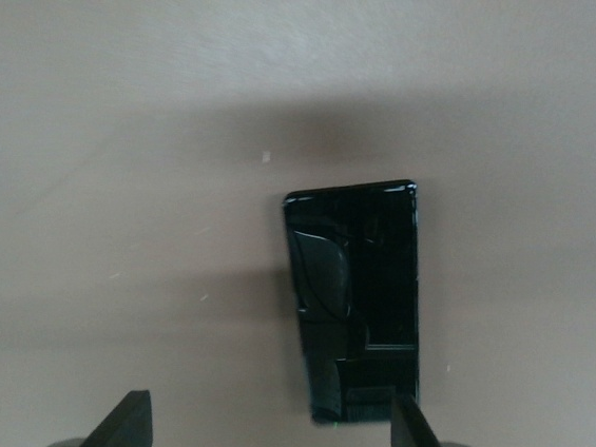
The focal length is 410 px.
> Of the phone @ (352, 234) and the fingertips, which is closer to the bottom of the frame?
the fingertips
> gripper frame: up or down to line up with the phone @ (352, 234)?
up
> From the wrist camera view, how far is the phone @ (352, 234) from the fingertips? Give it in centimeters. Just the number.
10.0
